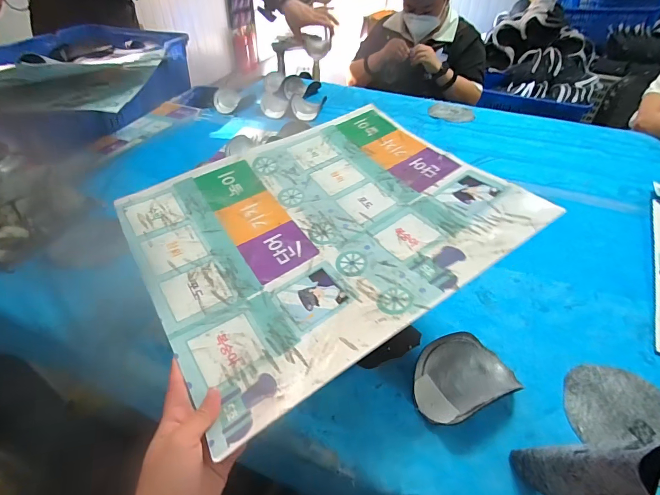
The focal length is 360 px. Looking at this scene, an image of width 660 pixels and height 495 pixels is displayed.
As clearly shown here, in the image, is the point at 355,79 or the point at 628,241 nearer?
the point at 628,241

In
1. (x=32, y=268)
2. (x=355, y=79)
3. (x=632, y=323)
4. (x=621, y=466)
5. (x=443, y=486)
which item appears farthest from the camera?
(x=355, y=79)

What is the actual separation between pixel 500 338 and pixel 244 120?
3.041ft

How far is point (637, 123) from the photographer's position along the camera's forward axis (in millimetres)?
1170

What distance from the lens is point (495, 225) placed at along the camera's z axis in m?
0.455

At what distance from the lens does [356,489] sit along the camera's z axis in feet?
1.348

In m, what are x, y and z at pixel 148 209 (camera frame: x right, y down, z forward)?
(-0.254, -0.053, 0.510)

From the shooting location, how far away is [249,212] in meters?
0.520

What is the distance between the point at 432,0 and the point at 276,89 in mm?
648

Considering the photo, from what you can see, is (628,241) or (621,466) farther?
(628,241)

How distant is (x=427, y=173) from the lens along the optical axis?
55.2cm

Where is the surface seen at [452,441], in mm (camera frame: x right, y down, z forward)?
(145, 230, 432)

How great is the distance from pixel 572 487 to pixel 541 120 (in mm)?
1083

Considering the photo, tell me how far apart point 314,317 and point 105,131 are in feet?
3.118

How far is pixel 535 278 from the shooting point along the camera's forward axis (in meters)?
0.649

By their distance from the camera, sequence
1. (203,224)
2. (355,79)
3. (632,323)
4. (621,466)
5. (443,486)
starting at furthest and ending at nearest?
(355,79) → (632,323) → (203,224) → (443,486) → (621,466)

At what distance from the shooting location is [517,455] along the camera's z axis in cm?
41.2

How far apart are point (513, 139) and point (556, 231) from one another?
42.4 centimetres

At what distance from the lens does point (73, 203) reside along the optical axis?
0.754 metres

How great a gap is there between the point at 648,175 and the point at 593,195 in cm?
19.2

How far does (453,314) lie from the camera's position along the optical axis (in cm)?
58.3

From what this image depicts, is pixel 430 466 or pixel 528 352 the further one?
pixel 528 352

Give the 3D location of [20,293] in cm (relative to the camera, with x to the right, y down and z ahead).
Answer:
(-50.6, 7.5, 59.5)
